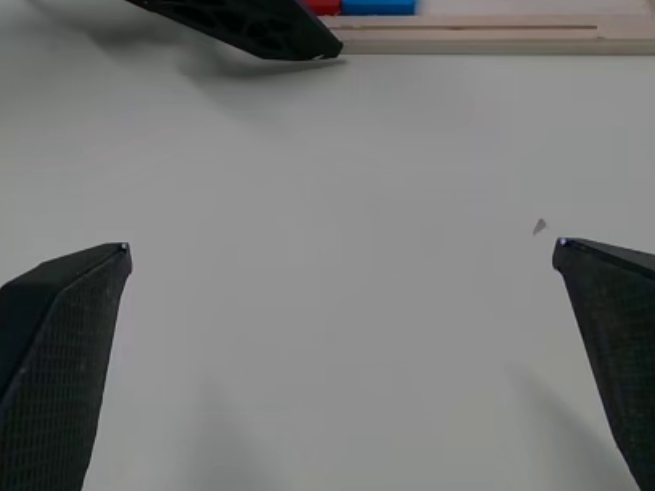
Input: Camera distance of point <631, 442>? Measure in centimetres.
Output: Looks like 8.7 centimetres.
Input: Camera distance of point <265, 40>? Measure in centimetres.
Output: Looks like 23.2 centimetres.
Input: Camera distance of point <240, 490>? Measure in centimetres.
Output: Looks like 14.0 centimetres.
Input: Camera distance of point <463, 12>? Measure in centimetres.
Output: Looks like 26.0 centimetres.
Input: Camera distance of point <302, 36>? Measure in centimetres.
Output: Looks like 23.0 centimetres.
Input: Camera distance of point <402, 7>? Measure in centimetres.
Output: Looks like 25.1 centimetres.
